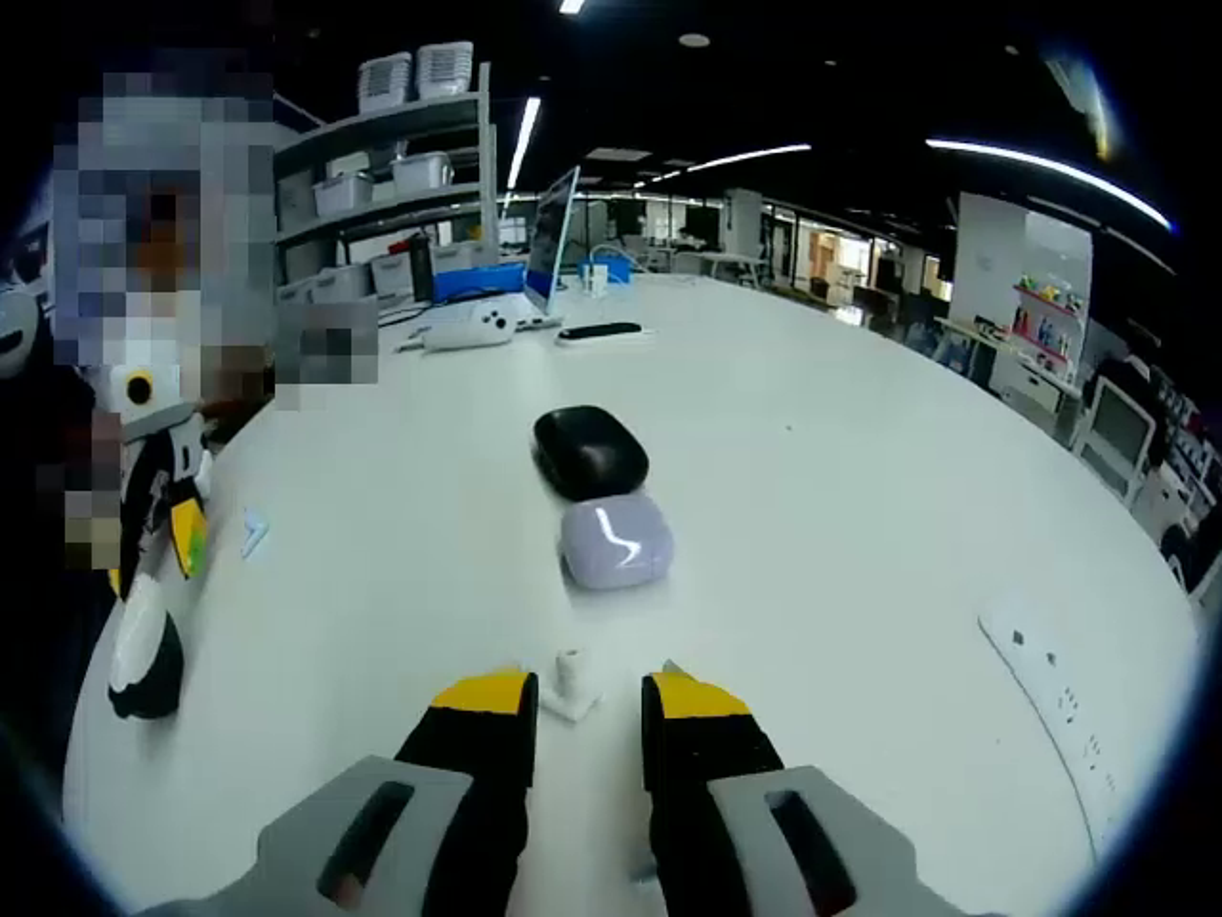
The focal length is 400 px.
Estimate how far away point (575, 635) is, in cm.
15.5
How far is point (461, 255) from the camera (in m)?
1.748
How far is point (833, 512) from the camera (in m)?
0.212
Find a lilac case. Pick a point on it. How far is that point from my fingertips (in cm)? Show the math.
Where the fingertips would meet: pixel (629, 648), depth: about 12.8 cm
Lilac case: pixel (617, 543), depth: about 16.9 cm
Ahead = object depth - fingertip depth = 16.9 - 12.8 = 4.1 cm
Right of the fingertips: about -0.2 cm
Down from the fingertips: about -3.0 cm
Total distance = sqrt(ahead^2 + right^2 + down^2) = sqrt(4.1^2 + (-0.2)^2 + (-3.0)^2) = 5.1 cm
